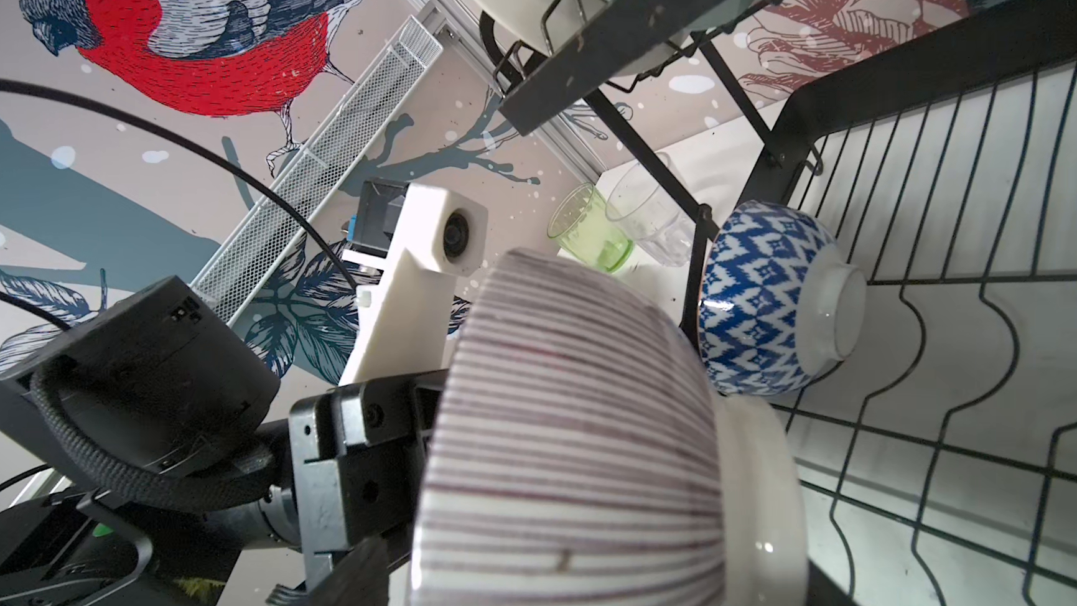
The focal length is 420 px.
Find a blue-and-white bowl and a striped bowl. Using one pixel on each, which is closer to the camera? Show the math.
Blue-and-white bowl: at (783, 292), depth ≈ 21.4 cm
Striped bowl: at (567, 595), depth ≈ 5.0 cm
Comparison: 5.0 < 21.4
Closer: striped bowl
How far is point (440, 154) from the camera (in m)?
0.688
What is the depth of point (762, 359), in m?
0.224
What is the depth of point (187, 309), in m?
0.166
